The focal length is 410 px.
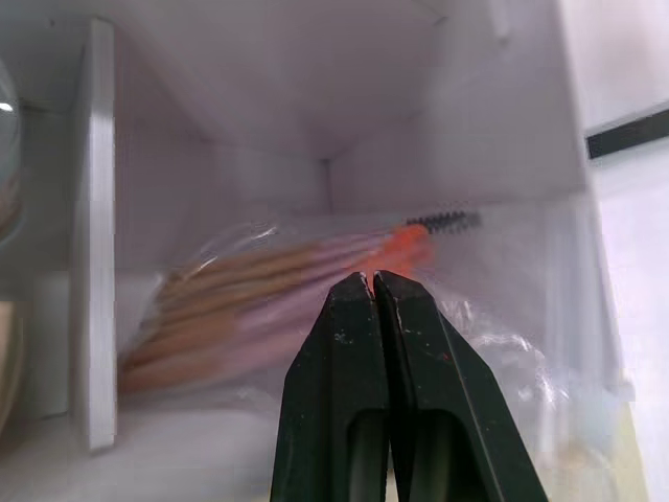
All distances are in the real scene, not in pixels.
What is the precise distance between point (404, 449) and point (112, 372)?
0.06m

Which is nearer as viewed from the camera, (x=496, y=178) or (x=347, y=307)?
(x=347, y=307)

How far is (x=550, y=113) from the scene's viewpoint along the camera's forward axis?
5.51 inches

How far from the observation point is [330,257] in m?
0.12

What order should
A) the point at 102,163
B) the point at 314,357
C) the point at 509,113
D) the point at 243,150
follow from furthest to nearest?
1. the point at 243,150
2. the point at 509,113
3. the point at 102,163
4. the point at 314,357

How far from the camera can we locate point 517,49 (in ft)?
0.48

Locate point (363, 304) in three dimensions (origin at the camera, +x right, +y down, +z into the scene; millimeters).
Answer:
(5, 10, 75)

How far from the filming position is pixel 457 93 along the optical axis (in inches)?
6.62

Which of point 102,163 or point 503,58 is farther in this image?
point 503,58

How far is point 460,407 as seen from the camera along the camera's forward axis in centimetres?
5.7

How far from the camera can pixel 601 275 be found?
0.423 feet

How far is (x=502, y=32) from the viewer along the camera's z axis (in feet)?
0.49

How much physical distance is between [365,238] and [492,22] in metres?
0.09

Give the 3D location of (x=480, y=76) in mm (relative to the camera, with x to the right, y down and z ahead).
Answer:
(55, -66, 159)

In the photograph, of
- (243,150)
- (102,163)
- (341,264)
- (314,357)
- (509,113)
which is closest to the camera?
(314,357)

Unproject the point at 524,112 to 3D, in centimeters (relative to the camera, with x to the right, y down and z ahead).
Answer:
(6.7, -4.8, 14.7)

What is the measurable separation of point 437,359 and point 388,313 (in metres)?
0.01

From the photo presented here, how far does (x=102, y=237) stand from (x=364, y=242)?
74mm

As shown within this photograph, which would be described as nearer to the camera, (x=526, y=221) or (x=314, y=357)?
(x=314, y=357)

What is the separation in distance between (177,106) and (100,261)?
0.277 feet

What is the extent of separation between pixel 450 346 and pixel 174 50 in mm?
112

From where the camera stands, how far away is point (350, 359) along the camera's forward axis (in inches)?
2.45

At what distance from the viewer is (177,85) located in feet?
0.45
